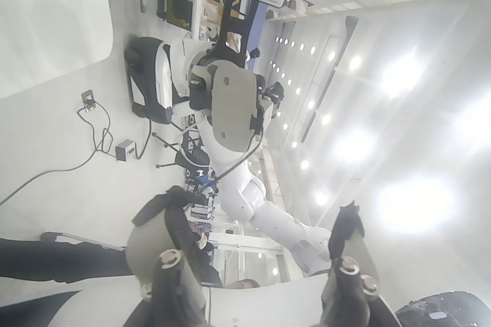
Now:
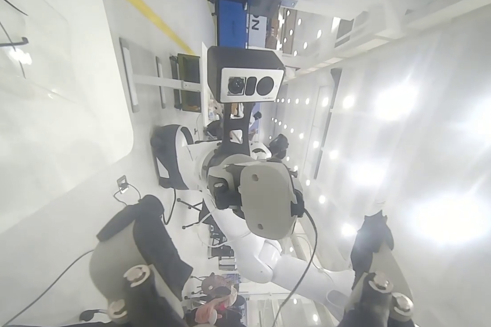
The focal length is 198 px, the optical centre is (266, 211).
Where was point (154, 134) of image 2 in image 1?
[130, 45]
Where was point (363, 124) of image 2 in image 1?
[363, 92]
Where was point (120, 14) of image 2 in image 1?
out of view
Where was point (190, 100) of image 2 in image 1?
[178, 11]
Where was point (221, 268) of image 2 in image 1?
[193, 215]
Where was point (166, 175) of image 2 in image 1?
[141, 101]
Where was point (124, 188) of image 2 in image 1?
[90, 106]
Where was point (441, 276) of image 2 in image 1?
[389, 250]
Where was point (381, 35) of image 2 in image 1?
out of view
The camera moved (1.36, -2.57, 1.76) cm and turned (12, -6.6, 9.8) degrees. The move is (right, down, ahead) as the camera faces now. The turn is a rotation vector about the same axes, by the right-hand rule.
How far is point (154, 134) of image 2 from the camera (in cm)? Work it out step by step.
Same point in image 1: (130, 45)
Lens distortion: small
Corrected for the turn = (130, 45) rotated by (-12, 6.6, -9.8) degrees = (157, 132)
Disparity in x = 157 - 154 = 3 px, too small to triangulate
Depth ≈ 207.6 cm
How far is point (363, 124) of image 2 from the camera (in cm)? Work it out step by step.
Same point in image 1: (363, 92)
Lens distortion: small
Corrected for the turn = (363, 92) rotated by (-12, 6.6, -9.8) degrees = (363, 123)
Disparity in y = 123 - 124 = -1 px, too small to triangulate
Depth ≈ 513.9 cm
